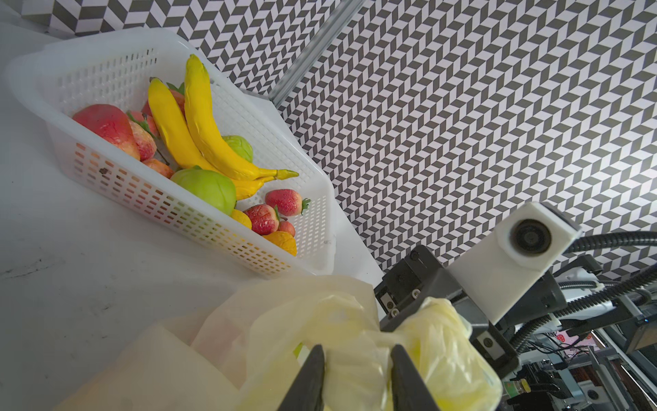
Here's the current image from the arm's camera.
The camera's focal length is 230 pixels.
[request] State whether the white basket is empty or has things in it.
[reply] It has fruit in it.
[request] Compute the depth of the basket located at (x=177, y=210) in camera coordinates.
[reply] approximately 26.7 cm
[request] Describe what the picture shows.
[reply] A white perforated basket of fruit, including two yellow bananas, sits on a pale surface near a robot arm and a crumpled, translucent yellowish plastic bag, with a black, white and grey geometric pattern behind.
